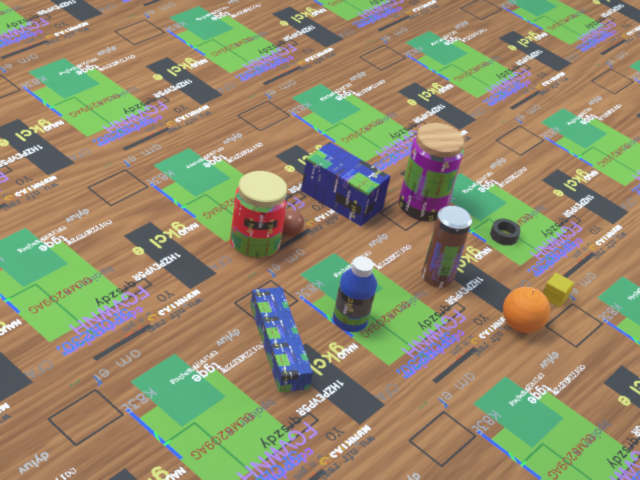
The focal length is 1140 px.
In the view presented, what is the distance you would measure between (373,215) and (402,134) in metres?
0.259

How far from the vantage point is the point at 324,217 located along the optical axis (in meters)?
1.915

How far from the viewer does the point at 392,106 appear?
2.195 metres

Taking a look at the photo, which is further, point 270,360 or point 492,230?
point 492,230

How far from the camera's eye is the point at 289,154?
6.666 ft

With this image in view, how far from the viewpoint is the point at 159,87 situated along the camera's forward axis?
2128mm

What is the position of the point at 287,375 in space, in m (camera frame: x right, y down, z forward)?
(-0.045, 0.188, 1.589)

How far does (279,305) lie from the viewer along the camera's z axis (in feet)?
5.545

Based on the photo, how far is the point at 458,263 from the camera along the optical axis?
1.802 m

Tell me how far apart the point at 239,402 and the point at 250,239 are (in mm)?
299

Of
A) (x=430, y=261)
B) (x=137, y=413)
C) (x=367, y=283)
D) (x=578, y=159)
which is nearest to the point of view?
(x=137, y=413)

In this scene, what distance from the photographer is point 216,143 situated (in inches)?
79.69

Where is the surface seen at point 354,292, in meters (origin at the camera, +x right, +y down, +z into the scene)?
(0.050, 0.077, 1.669)

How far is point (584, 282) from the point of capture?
6.195 feet

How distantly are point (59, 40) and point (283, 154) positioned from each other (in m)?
0.521

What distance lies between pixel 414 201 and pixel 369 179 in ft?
0.293

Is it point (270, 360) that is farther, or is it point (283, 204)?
point (283, 204)
